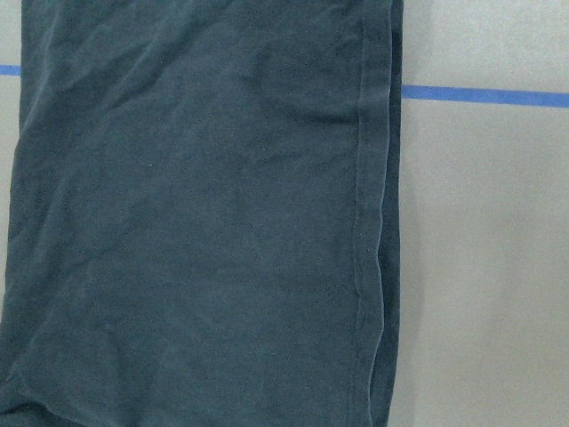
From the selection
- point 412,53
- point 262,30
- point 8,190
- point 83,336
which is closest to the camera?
point 412,53

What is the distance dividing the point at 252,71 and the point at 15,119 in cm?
25.0

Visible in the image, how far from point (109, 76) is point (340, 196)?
23.4cm

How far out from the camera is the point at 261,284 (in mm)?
329

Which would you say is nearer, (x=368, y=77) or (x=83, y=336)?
(x=368, y=77)

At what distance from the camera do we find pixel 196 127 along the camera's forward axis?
34.8 cm

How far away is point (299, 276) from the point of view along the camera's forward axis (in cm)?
32.2

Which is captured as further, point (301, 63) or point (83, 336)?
point (83, 336)

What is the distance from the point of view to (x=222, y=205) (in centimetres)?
33.9

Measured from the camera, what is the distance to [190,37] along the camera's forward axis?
13.80 inches

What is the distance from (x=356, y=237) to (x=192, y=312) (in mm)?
151

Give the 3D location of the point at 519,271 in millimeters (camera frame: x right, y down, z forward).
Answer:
(165, 42, 289)

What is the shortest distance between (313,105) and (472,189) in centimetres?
13.4

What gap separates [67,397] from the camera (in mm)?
352

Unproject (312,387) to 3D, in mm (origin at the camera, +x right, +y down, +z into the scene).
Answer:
(21, 134, 315)

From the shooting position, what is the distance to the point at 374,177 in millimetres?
304

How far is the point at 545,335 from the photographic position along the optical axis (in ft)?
0.930

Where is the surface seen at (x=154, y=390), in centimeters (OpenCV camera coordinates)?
(-11.0, 14.9, 34.4)

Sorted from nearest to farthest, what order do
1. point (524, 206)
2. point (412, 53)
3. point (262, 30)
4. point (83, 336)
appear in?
1. point (524, 206)
2. point (412, 53)
3. point (262, 30)
4. point (83, 336)

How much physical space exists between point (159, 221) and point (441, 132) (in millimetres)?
239

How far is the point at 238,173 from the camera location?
0.336 meters

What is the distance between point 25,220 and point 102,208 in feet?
0.281
